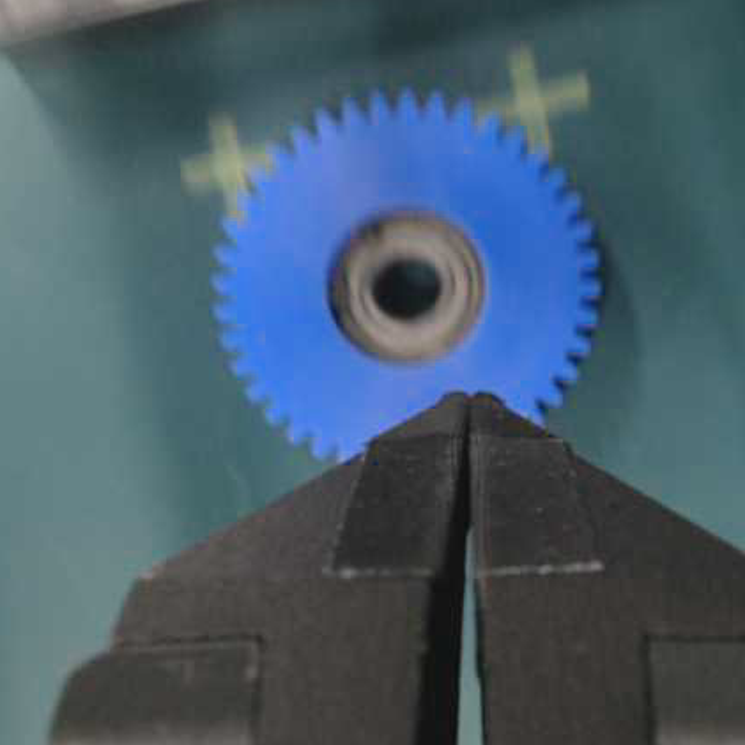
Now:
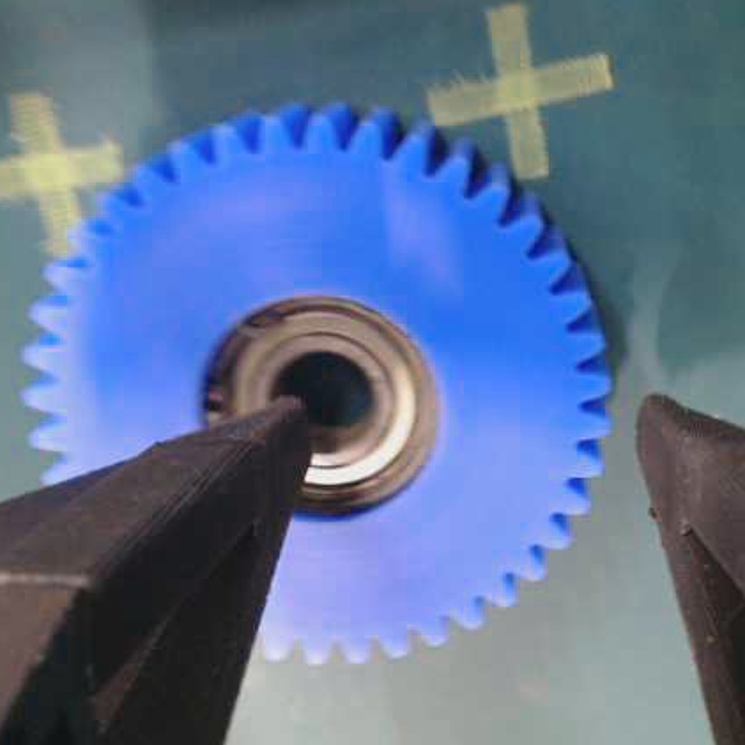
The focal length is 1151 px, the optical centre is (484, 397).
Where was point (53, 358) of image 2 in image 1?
[229, 258]
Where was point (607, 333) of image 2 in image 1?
[601, 252]
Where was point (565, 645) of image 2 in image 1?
hidden
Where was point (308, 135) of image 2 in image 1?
[398, 108]
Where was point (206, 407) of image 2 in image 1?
[327, 291]
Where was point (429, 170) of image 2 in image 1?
[474, 130]
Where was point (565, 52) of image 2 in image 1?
[559, 70]
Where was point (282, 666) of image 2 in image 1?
hidden
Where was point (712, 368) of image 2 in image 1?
[674, 277]
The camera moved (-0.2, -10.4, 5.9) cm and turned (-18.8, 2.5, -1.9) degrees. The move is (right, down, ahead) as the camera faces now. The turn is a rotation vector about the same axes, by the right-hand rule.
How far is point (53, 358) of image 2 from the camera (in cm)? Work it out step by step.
Same point in image 1: (229, 258)
Lens distortion: small
Corrected for the turn = (229, 258) rotated by (18.8, -2.5, 1.9) degrees = (158, -172)
Parallax in y = -172 - 358 = -530 px
Pixels from centre = -172 - 397 = -569 px
Depth = (focal length * move down - pixels from centre * move ahead) / parallax = (1151 * (-10.4) - (-569) * 5.9) / (-530) = (-11970.4 - (-3357.1)) / (-530) = -8613.3 / (-530) = 16.3 cm
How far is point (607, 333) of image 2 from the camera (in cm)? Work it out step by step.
Same point in image 1: (601, 252)
Lens distortion: small
Corrected for the turn = (601, 252) rotated by (18.8, -2.5, 1.9) degrees = (571, -159)
Parallax in y = -159 - 333 = -492 px
Pixels from centre = -159 - 397 = -556 px
Depth = (focal length * move down - pixels from centre * move ahead) / parallax = (1151 * (-10.4) - (-556) * 5.9) / (-492) = (-11970.4 - (-3280.4)) / (-492) = -8690 / (-492) = 17.7 cm
